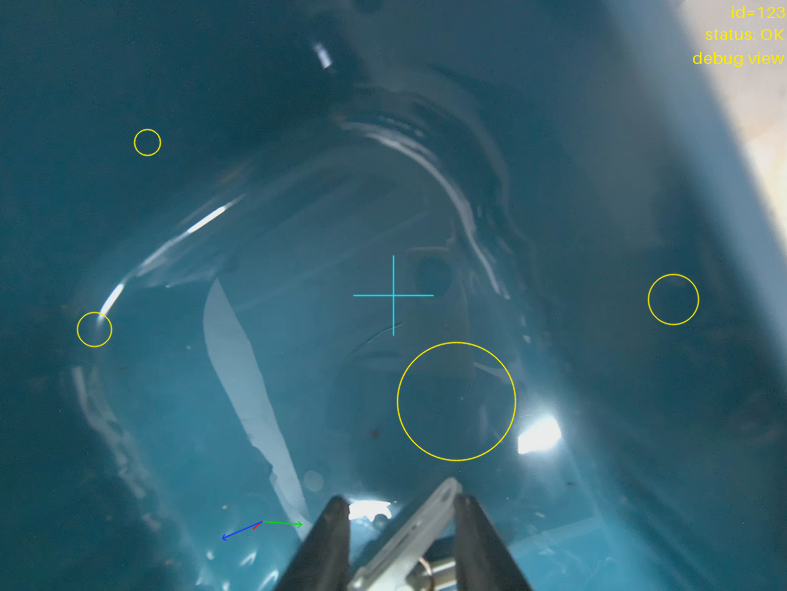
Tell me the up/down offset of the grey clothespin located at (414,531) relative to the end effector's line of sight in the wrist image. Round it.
Down: 2 cm
